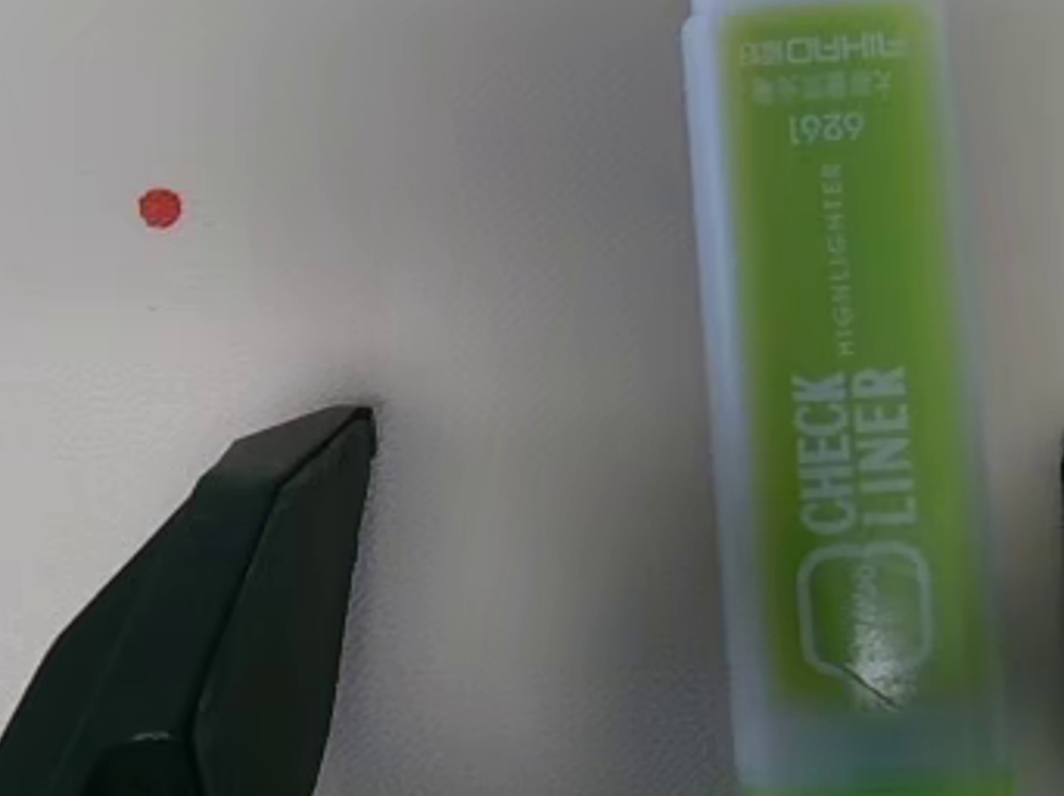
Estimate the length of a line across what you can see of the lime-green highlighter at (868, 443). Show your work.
True span ~ 2.2 cm
Edge pixels: (716, 458), (967, 434)
Apparent span = sqrt((967 - 716)**2 + (458 - 434)**2) = 252 px
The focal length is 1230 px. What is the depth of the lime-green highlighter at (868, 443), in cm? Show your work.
Depth = focal length * true span / apparent span = 1230 * 2.2 / 252 = 10.7 cm
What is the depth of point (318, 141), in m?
0.12
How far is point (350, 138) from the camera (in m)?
0.12
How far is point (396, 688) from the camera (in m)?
0.12
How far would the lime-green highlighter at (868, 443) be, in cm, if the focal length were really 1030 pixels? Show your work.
Depth = focal length * true span / apparent span = 1030 * 2.2 / 252 = 9.0 cm
